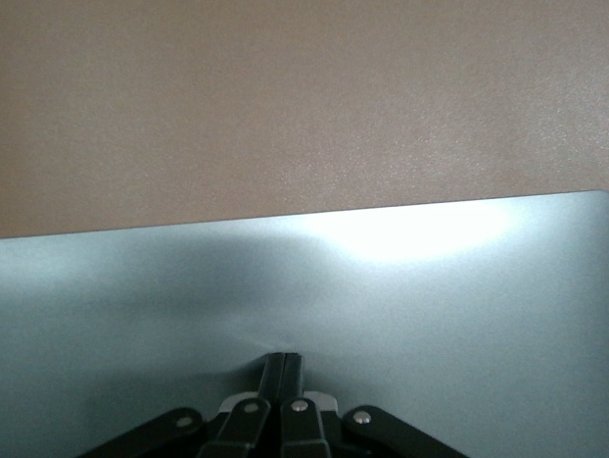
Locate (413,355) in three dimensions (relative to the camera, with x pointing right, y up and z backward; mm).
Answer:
(47, -55, -163)

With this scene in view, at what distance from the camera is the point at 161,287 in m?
0.153

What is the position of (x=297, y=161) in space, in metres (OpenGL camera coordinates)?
(-0.003, 0.029, -0.162)

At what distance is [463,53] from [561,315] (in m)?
0.126

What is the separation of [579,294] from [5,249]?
0.804 feet

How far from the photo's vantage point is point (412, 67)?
0.545 ft

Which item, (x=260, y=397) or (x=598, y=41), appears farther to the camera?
(x=598, y=41)

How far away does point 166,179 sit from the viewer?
0.158m

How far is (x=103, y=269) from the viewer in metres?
0.152

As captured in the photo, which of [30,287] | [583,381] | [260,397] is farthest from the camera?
[583,381]

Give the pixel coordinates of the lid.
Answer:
(404, 290)

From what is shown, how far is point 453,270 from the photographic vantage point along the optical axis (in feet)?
0.541

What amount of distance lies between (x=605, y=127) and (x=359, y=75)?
0.118m

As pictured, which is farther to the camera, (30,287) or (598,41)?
(598,41)

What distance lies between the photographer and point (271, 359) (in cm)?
15.4

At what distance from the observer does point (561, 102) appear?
17.2cm

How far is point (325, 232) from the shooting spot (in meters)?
0.160

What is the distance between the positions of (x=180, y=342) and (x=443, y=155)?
0.138 metres
